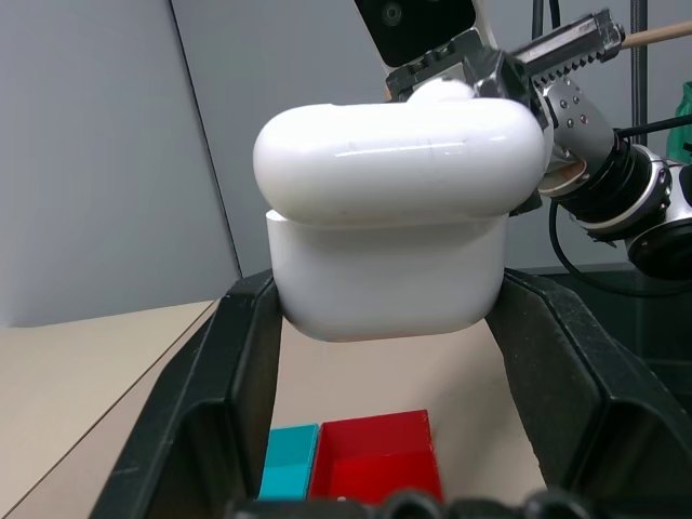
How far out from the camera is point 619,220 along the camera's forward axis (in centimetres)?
29.4

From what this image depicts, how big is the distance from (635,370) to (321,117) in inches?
2.39

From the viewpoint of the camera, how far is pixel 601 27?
12.7 cm

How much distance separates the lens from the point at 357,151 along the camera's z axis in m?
0.07

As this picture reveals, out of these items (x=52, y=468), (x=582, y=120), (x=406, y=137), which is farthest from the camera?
(x=52, y=468)

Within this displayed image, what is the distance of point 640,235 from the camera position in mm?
303

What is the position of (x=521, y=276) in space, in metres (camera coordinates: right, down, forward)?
(0.036, 0.003, 0.087)

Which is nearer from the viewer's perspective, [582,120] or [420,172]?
[420,172]

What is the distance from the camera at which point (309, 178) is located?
2.67 inches

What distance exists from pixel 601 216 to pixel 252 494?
1.008ft

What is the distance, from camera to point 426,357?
0.40 metres

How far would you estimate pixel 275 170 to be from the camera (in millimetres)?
69

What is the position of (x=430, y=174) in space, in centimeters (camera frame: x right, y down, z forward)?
(1.4, -1.4, 6.8)

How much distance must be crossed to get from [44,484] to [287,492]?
21.2 cm

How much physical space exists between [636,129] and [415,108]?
29.8cm

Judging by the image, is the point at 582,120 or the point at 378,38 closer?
the point at 378,38

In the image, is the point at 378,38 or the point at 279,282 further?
the point at 378,38

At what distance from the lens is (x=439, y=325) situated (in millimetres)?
90

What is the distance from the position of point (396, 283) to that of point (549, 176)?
0.767ft

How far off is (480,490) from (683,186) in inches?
9.63

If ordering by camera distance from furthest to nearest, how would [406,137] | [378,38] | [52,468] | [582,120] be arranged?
[52,468]
[582,120]
[378,38]
[406,137]

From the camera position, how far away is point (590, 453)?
0.205ft

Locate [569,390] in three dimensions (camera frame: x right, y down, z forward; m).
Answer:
(0.034, 0.020, 0.064)
